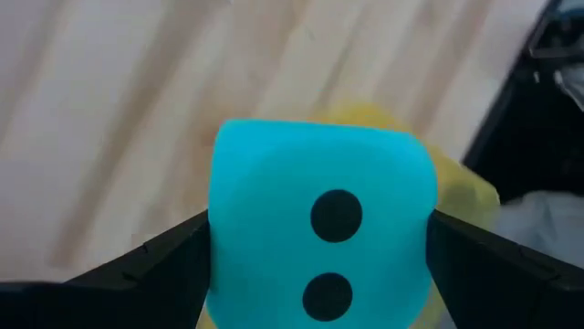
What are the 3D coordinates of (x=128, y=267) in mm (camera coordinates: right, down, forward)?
(-36, 21, 63)

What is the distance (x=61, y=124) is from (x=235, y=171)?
181 millimetres

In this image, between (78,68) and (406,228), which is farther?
(78,68)

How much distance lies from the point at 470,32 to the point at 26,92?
37.4cm

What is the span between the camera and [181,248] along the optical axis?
7.4 centimetres

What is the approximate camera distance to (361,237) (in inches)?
3.70

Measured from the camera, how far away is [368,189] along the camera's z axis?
0.304 feet

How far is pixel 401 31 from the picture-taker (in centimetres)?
26.7

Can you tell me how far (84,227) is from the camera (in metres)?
0.22

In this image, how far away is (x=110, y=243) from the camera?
22.6 centimetres

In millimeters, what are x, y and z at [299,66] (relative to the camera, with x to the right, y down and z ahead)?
(4, -83, 243)

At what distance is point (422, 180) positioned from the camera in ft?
0.31

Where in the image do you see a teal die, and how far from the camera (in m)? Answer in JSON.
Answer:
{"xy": [319, 228], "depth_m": 0.092}

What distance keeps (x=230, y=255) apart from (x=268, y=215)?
17mm

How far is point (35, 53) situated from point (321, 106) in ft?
0.66

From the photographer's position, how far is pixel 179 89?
0.22 m

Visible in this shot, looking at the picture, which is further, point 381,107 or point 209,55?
point 381,107

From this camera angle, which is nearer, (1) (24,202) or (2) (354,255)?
(2) (354,255)
